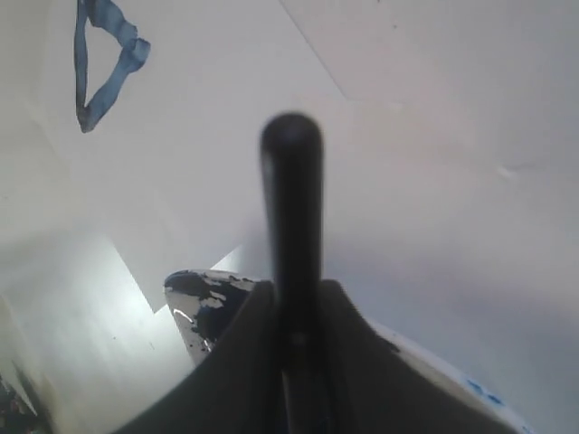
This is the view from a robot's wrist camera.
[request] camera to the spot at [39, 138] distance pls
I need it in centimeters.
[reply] Close to 41.5 centimeters.
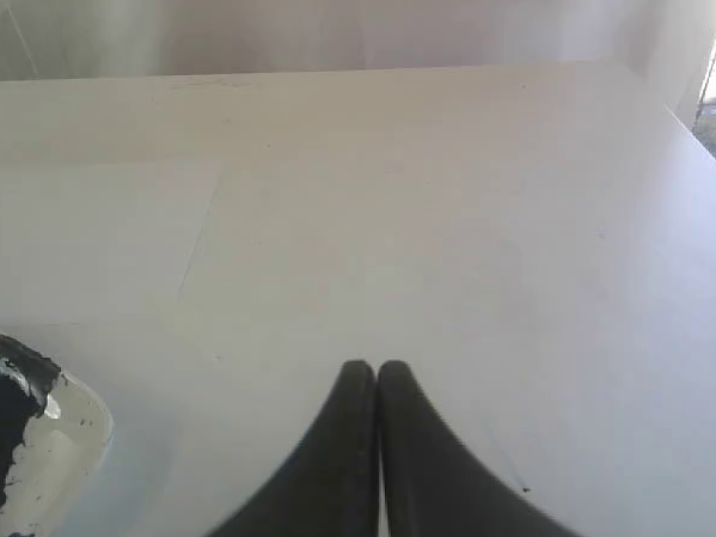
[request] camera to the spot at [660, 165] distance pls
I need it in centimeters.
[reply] Close to 50.8 centimeters.
